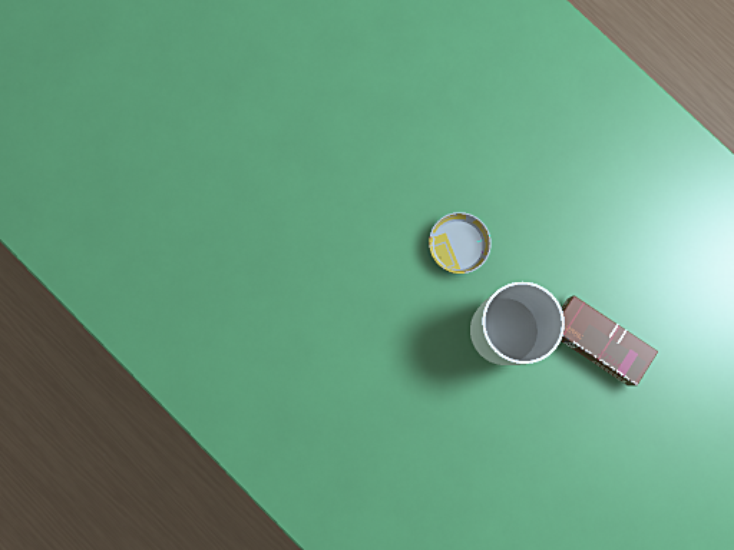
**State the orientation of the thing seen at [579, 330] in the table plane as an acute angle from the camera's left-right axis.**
about 34°

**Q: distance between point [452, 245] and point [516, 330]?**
about 0.101 meters

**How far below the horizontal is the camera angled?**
about 82°

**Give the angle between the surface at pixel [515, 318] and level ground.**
about 0°

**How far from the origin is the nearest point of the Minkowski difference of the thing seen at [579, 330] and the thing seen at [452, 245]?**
about 0.085 meters

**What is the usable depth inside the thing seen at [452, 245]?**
about 0.013 meters

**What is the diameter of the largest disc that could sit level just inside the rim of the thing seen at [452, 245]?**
about 0.056 meters

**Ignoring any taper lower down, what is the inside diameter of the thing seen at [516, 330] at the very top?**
about 0.065 meters

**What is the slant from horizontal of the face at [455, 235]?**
about 0°

